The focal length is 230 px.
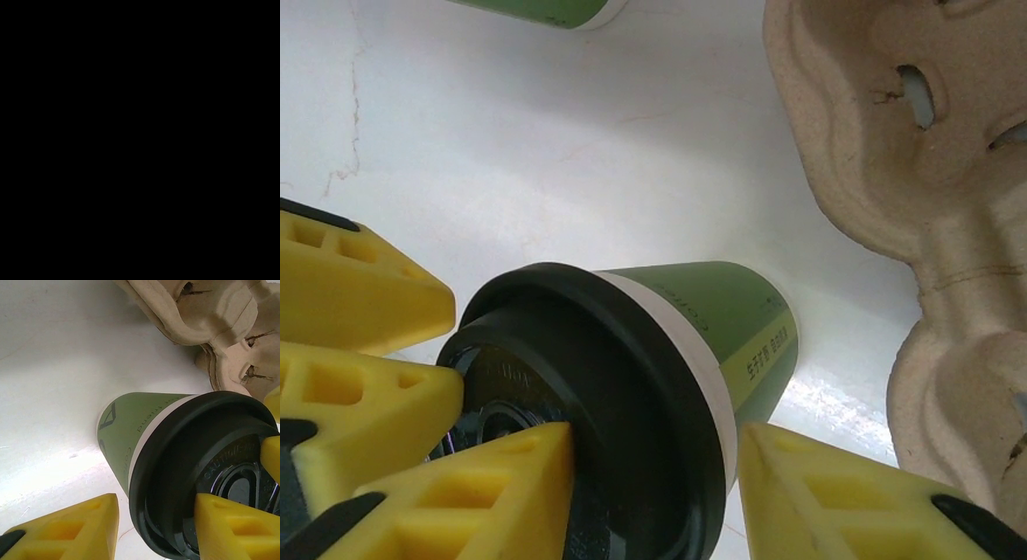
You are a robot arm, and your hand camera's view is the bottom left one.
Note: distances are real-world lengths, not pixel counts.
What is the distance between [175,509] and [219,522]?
0.021 m

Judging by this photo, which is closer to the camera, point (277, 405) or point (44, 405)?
point (277, 405)

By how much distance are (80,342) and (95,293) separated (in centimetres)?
3.9

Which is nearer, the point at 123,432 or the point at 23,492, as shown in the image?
the point at 123,432

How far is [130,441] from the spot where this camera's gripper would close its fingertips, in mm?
34

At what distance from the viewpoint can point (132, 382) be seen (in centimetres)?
20.3

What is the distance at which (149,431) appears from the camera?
10.1cm

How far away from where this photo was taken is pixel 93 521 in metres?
0.069

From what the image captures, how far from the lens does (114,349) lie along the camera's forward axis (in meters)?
0.189

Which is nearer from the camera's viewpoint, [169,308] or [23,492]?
[169,308]

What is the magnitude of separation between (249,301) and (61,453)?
18.9 cm

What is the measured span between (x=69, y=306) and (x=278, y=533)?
180mm

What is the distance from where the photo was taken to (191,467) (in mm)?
84

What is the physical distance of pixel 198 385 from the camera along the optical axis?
23.6 cm

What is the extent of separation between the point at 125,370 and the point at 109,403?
31 millimetres

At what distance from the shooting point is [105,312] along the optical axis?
0.591ft

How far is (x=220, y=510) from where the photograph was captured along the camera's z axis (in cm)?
7.3

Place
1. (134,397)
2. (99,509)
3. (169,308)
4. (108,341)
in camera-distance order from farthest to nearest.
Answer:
(108,341)
(134,397)
(169,308)
(99,509)

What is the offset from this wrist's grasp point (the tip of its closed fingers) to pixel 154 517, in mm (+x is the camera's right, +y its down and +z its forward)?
(-1, 5, 0)

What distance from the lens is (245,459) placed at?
98mm

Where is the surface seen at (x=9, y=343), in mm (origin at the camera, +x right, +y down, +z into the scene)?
(-88, -51, 157)

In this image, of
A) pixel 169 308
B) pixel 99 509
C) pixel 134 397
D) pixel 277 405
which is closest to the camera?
pixel 99 509

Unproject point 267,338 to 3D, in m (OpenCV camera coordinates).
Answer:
(0.127, -0.081, 0.219)

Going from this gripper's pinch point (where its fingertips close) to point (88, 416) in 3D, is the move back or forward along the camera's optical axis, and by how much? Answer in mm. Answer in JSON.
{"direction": "forward", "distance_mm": 99}

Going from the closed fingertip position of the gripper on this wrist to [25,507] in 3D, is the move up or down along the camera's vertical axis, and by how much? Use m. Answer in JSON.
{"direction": "down", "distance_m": 0.034}

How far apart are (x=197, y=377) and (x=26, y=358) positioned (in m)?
0.155

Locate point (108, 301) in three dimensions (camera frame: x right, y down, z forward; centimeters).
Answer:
(-2.4, -9.3, 17.9)
